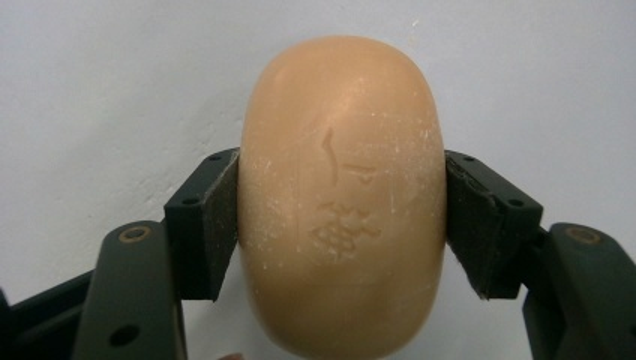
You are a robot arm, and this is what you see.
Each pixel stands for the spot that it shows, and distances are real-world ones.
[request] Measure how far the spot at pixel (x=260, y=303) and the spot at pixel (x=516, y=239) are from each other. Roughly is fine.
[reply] 6 centimetres.
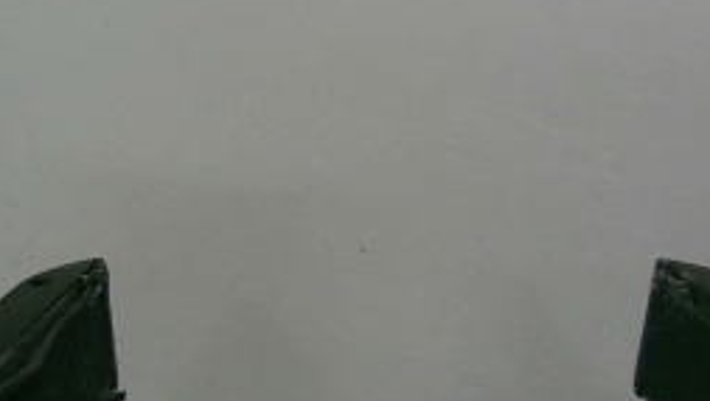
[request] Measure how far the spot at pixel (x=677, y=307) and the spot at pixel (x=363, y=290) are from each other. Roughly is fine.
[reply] 7 centimetres.
